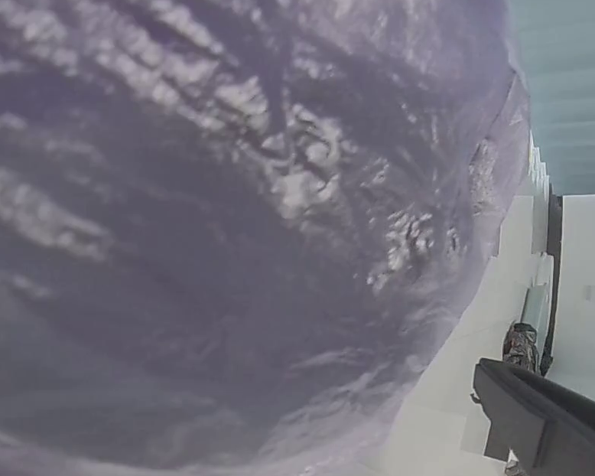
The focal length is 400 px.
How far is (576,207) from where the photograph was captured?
214.5 centimetres

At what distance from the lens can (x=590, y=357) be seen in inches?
80.31

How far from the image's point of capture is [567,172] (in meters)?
1.80

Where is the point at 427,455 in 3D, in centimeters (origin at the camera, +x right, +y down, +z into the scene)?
(28.3, 48.2, 80.7)

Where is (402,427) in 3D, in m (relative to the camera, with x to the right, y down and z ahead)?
(0.186, 0.339, 0.671)

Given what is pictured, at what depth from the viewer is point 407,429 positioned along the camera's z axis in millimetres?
688

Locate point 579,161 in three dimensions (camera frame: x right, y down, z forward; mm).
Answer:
(1336, -317, 1614)

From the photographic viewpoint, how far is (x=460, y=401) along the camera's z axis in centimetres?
95.9

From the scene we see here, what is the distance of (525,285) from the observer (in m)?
1.66

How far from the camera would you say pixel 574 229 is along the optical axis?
2.15 metres

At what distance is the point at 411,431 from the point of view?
709 millimetres

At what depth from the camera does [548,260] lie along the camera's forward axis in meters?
2.01
